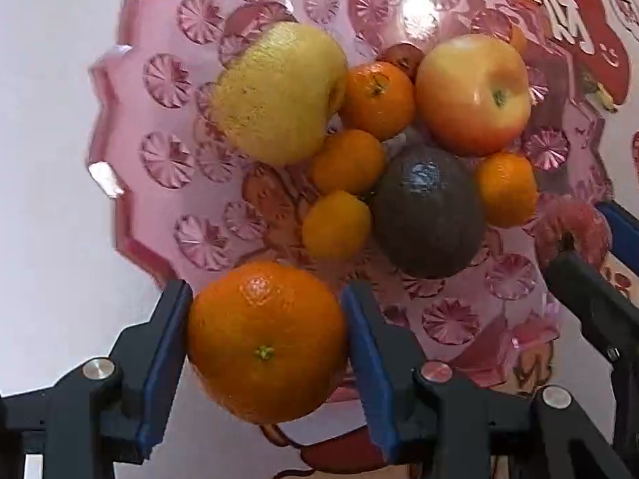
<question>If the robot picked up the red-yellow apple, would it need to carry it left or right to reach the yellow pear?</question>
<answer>left</answer>
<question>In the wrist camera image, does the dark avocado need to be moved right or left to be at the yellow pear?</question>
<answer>left</answer>
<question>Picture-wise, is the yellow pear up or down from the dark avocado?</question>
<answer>up</answer>
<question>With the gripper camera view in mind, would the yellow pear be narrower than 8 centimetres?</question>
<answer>Yes</answer>
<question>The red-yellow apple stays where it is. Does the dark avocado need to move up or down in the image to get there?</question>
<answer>up</answer>
